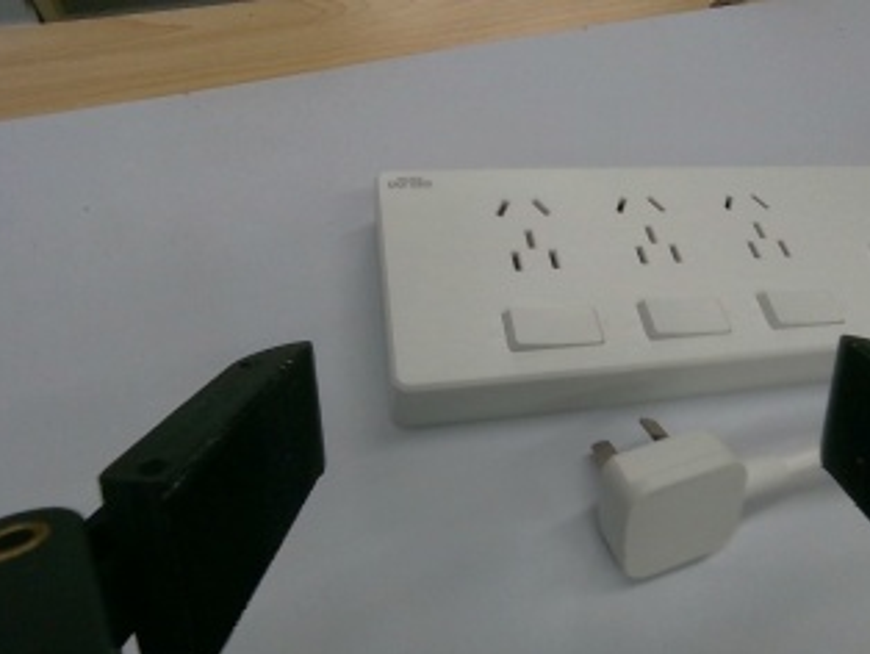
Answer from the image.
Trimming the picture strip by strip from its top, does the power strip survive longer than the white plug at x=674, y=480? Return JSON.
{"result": "no"}
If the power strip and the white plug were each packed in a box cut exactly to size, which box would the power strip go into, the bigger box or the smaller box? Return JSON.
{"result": "the bigger box"}
